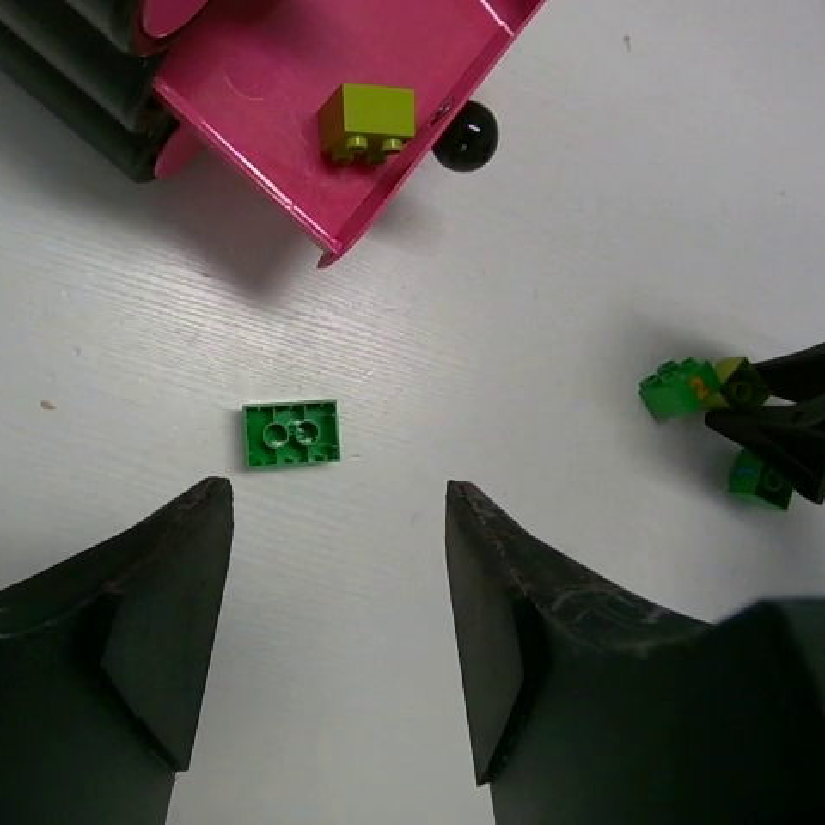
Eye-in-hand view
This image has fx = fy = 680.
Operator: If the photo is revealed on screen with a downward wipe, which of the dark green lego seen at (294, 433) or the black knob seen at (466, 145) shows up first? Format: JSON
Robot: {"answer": "the black knob"}
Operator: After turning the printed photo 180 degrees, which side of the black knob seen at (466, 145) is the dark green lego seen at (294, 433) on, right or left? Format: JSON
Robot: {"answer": "right"}
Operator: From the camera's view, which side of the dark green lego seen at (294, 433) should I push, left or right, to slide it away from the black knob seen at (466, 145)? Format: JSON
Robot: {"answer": "right"}
